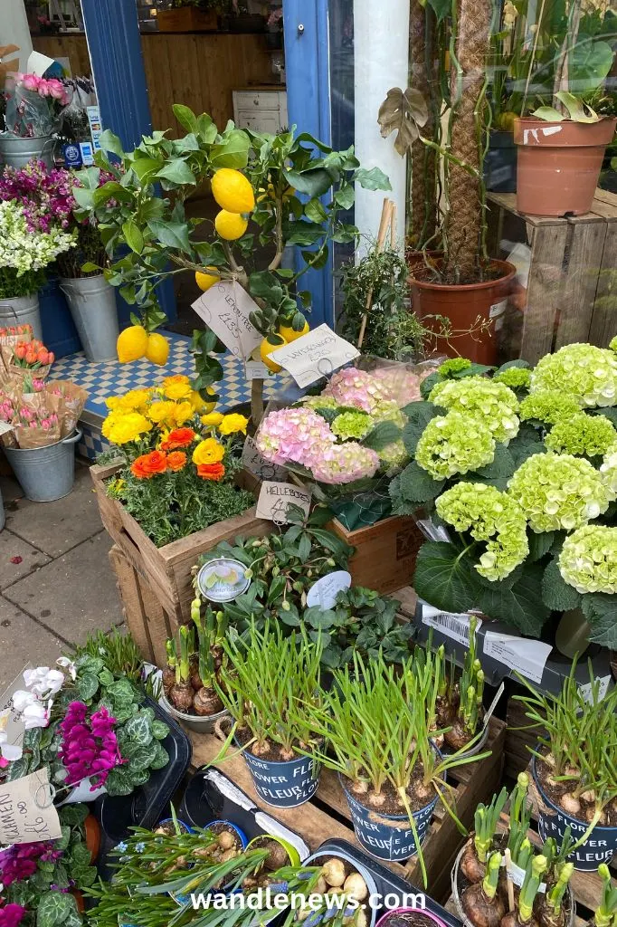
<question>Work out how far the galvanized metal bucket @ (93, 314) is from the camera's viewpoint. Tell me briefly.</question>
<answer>The camera is 361 centimeters from the galvanized metal bucket @ (93, 314).</answer>
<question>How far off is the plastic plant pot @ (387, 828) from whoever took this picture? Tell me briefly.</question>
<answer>Maybe 158 centimeters.</answer>
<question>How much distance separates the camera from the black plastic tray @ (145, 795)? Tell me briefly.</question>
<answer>It's 183 centimeters away.</answer>
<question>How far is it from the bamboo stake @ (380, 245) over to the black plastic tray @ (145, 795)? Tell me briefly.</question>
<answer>approx 124 centimeters</answer>
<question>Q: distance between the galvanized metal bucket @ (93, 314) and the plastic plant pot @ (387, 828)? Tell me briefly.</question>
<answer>Roughly 246 centimeters in a straight line.</answer>
